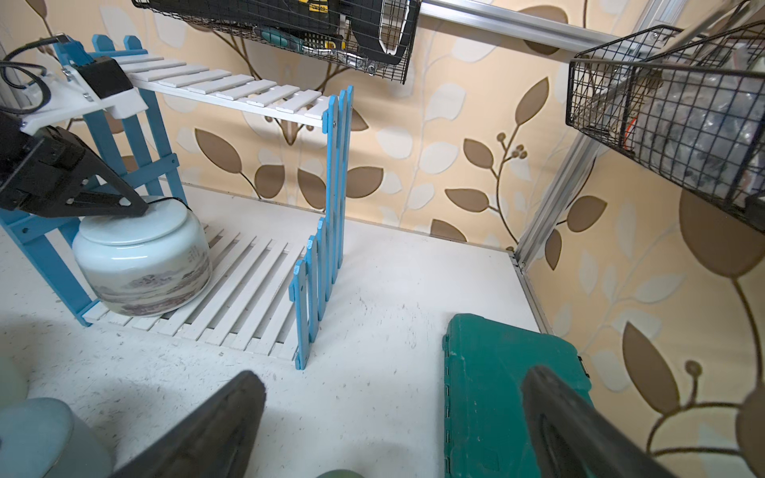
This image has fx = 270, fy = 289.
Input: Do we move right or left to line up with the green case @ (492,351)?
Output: I'm going with right.
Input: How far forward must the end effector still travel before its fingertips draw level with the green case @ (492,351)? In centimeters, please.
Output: 20.1 centimeters.
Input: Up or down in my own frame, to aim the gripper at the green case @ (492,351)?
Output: Shift down.
